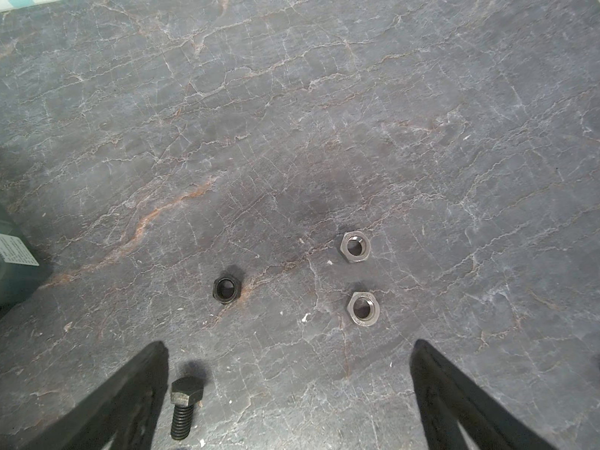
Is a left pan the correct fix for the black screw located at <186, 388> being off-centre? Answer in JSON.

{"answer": "yes"}

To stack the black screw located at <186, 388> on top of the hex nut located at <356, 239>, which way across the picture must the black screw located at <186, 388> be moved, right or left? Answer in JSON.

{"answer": "right"}

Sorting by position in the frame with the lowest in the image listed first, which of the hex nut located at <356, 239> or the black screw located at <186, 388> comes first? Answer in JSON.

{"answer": "the black screw"}

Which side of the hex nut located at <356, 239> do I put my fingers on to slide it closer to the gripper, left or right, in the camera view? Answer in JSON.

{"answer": "right"}

